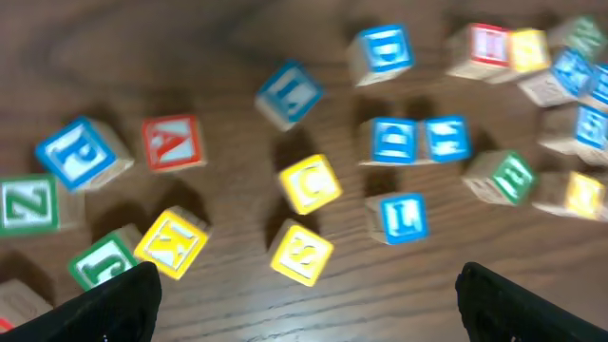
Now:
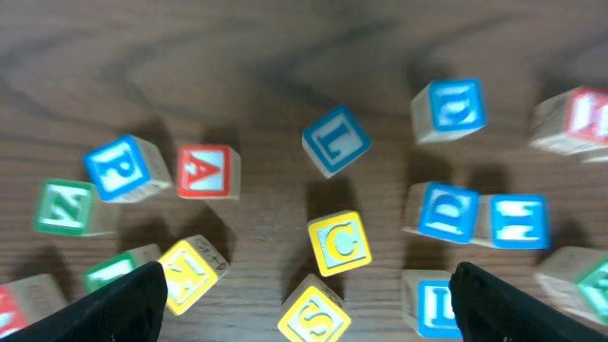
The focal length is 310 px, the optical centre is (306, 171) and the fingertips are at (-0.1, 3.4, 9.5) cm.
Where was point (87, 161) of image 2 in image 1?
[40, 152]
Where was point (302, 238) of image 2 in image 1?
[272, 189]
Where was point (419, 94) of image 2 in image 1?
[352, 42]
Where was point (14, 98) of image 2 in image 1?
out of view
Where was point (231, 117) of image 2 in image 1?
[179, 87]
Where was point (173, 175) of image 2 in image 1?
[134, 153]
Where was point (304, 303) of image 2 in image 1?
[290, 241]
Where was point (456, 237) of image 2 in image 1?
[404, 160]
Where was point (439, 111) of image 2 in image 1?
[374, 55]
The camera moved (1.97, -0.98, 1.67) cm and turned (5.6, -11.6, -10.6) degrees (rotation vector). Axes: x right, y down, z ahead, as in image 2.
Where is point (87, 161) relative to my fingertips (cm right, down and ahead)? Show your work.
Match in image 1: (40, 152)
Lens distortion: small
Without the rotation = (40, 152) rotated by (-5.6, 11.6, 10.6) degrees = (139, 146)
Shift in x = 139 − 87 = 52 px
Pixels from centre = 139 − 306 = -167 px
Depth = (focal length × move right − pixels from centre × move ahead) / shift = (310 × 1.97 − (-167) × 1.67) / 52 = (610.7 − (-278.89)) / 52 = 889.59 / 52 = 17.1 cm
Right of the camera = (x − centre x) × depth / focal length = (87 − 306) × 17.1 / 310 = -12.1 cm
Down from the camera = (y − centre y) × depth / focal length = (161 − 171) × 17.1 / 310 = -0.6 cm
From the fingertips = (right, down, depth) − fingertips = (-12.1, -0.6, 17.1) − (-0.1, 3.4, 9.5) = (-12.0, -4.0, 7.6) cm
Between the fingers? no
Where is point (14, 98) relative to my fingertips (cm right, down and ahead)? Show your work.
Match in image 1: out of view, so can't triangulate
Depth ≈ 20.9 cm
Right of the camera ≈ -19.9 cm
Down from the camera ≈ -5.0 cm
From the fingertips = (right, down, depth) − fingertips = (-19.9, -5.0, 20.9) − (-0.1, 3.4, 9.5) = (-19.8, -8.4, 11.4) cm
Between the fingers? no
